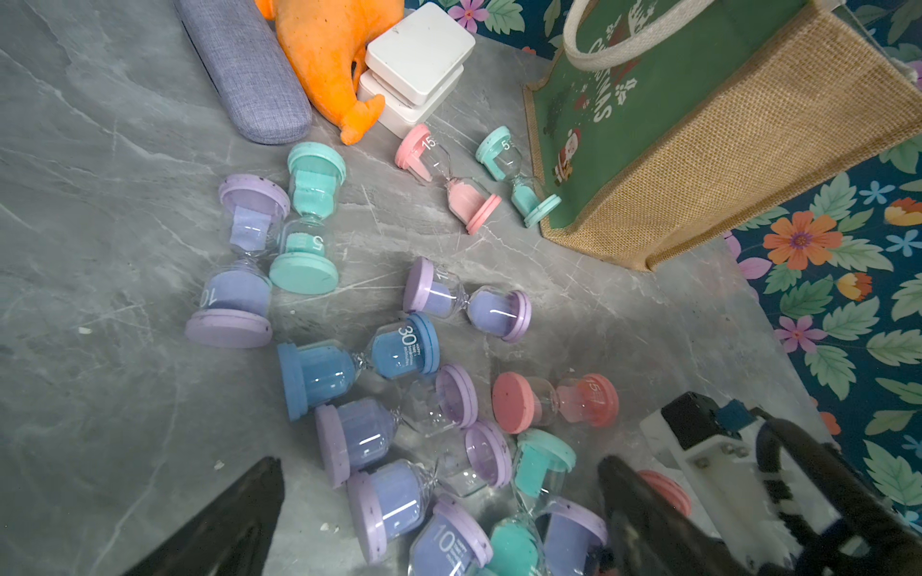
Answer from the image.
> my fingertips and the orange plush toy seen at (324, 30), less than 430 mm apart?
Yes.
> What is the lateral distance, with direction, from the gripper tips to the white box seen at (420, 51) (millimetres)? Digits only. Use signs: + is right.
-24
> Relative move from jaws to the canvas bag seen at (747, 97) (millimetres)? Digits only. Use signs: + is right and up and forward.
(217, 99, 202)
> How far does the TCP still need to travel forward to reach the level of the white box seen at (420, 51) (millimetres)? Digits only.
321
